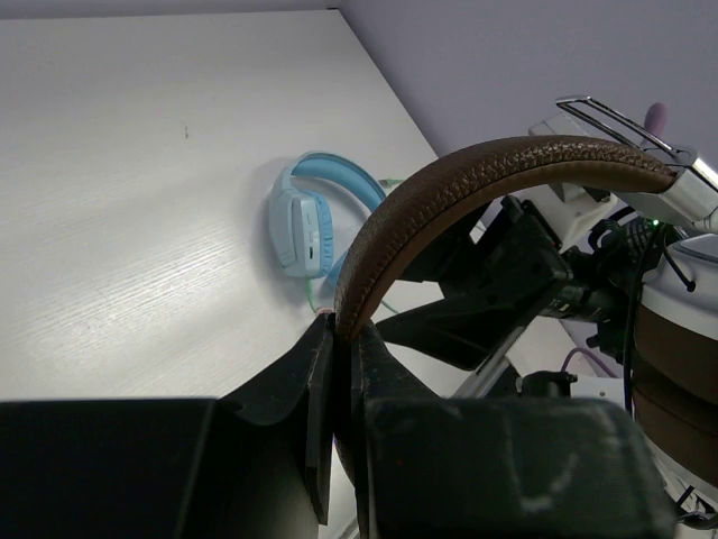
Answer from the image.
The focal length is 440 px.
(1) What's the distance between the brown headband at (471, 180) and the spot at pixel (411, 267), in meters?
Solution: Approximately 0.225 m.
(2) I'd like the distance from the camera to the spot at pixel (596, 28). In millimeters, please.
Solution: 635 mm, roughly.
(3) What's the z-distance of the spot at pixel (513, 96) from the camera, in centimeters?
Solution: The depth is 74.9 cm.
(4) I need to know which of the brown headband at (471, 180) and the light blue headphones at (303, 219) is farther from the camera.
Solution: That would be the light blue headphones.
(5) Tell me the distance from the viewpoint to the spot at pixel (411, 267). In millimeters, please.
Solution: 340 mm, roughly.
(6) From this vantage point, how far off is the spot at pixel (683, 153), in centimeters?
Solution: I'd say 13.3 cm.
